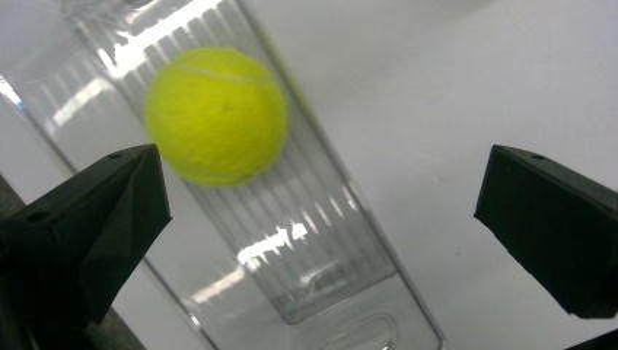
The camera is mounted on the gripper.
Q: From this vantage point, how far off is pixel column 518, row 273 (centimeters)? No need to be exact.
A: 22 centimeters
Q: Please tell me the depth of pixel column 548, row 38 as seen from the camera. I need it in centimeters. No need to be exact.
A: 18 centimeters
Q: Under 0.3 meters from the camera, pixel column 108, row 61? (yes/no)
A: Yes
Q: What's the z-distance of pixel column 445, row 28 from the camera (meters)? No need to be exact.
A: 0.18 meters
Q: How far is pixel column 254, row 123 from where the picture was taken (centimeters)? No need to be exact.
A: 14 centimeters
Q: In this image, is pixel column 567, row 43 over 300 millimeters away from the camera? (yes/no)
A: No
